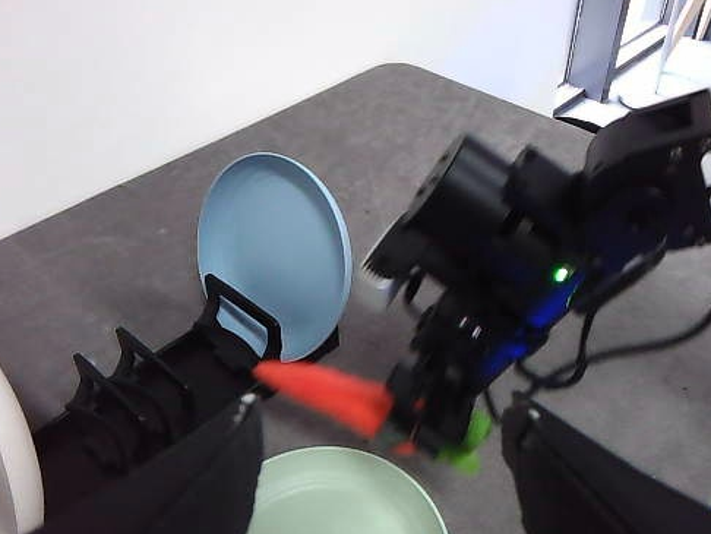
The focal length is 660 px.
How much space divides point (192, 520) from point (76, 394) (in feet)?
1.891

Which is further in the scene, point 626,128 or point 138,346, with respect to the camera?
point 138,346

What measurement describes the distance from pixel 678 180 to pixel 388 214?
53.9cm

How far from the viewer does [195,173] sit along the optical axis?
37.37 inches

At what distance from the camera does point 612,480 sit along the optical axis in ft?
0.299

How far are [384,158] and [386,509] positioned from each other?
55.9 centimetres

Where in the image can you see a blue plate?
(274, 243)

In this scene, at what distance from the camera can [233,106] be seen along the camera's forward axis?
1.028 metres

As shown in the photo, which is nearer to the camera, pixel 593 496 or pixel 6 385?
pixel 593 496

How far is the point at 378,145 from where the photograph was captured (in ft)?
3.278

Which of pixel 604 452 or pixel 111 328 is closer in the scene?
pixel 604 452

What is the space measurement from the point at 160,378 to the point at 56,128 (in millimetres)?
383

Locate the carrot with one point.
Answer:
[324, 391]

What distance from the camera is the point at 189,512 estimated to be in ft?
0.308

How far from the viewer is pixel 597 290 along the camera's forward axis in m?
0.387

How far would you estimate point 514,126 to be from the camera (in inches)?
40.76

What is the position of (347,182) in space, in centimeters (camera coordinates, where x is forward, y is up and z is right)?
(92.2, 11.7, -1.1)

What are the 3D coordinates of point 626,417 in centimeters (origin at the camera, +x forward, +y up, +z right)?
(61.3, -14.2, 25.5)

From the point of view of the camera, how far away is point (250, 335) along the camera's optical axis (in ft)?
2.188
